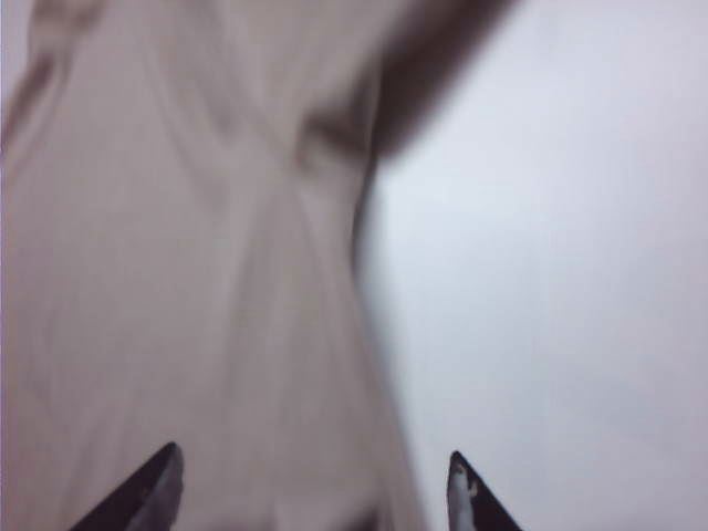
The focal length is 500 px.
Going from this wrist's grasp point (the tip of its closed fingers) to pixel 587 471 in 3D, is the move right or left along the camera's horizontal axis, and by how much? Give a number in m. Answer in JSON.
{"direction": "right", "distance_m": 0.067}

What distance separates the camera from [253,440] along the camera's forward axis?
0.198 metres

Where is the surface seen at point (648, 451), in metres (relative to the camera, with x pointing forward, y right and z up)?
(0.123, 0.070, -0.046)

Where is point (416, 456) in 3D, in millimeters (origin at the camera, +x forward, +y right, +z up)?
(158, 18, -60)

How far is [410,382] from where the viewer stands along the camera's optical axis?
0.162 metres

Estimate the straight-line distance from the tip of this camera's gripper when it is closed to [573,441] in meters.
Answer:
0.075

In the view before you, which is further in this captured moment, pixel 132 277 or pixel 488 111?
pixel 132 277

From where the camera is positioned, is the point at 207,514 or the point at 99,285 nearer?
the point at 207,514

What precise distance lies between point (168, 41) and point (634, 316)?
0.846ft

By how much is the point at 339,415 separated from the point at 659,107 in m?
0.134

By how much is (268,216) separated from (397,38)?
0.085 metres

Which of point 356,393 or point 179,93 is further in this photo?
point 179,93

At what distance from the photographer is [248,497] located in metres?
0.195

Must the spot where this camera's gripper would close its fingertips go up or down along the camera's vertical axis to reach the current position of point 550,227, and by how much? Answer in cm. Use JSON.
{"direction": "up", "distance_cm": 4.8}

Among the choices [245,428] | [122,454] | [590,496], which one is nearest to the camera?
[590,496]

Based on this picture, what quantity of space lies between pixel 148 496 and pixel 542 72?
5.72 inches

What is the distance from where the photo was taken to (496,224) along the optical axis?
152 mm

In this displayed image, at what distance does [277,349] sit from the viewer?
19.8 cm

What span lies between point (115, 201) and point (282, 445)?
0.568 feet

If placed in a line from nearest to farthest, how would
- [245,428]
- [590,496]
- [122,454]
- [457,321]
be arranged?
[590,496] < [457,321] < [245,428] < [122,454]

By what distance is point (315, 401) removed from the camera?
0.600 ft

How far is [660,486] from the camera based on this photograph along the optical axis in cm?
12.0

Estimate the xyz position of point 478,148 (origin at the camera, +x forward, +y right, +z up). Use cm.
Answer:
(15.8, 3.7, 3.6)

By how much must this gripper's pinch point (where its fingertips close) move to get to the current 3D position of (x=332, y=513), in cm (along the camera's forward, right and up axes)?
(7.6, -0.1, -4.8)

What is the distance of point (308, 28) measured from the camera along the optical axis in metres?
0.208

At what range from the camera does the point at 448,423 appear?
6.02 inches

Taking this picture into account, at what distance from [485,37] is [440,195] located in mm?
52
